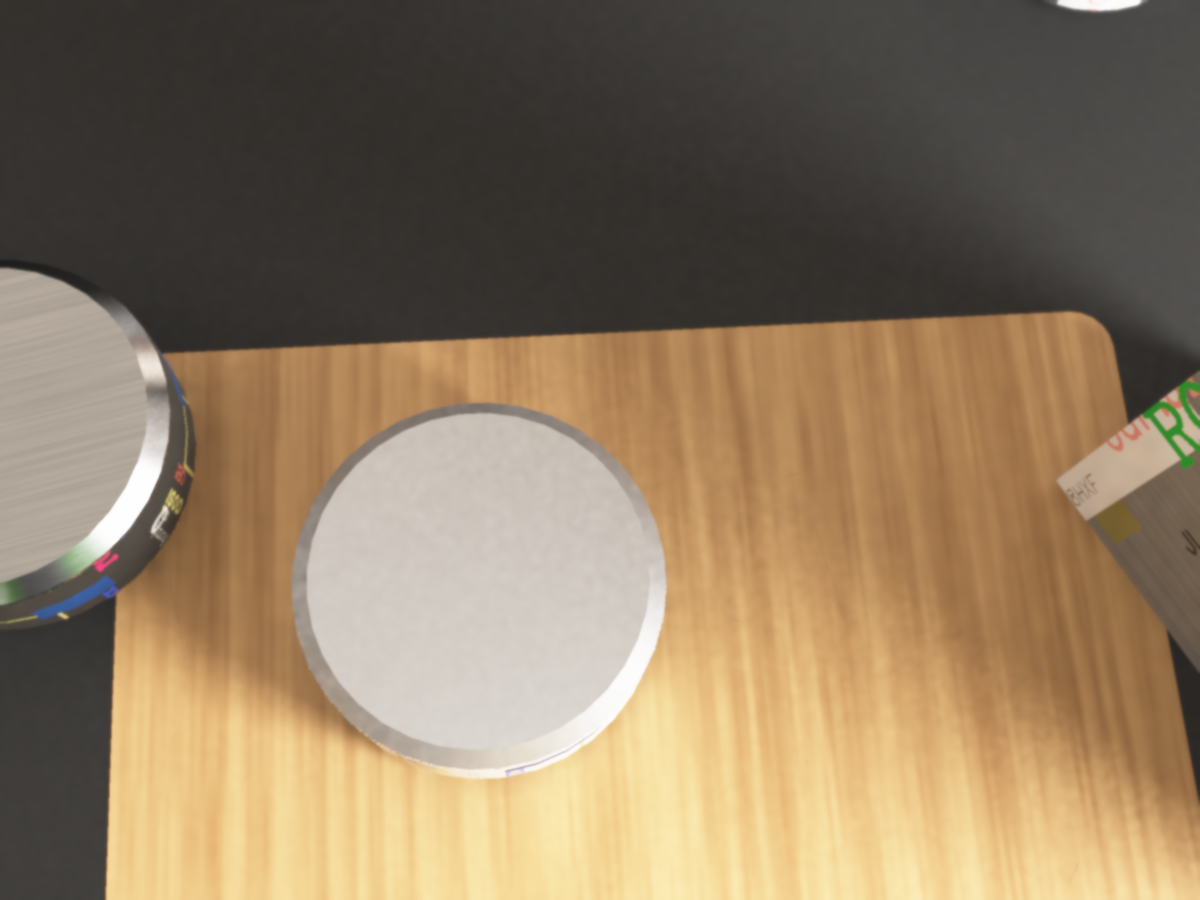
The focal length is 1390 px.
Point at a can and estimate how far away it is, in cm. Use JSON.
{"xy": [479, 589], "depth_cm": 31.2}
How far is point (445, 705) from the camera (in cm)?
30.5
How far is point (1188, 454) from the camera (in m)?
0.303
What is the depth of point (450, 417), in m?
0.324
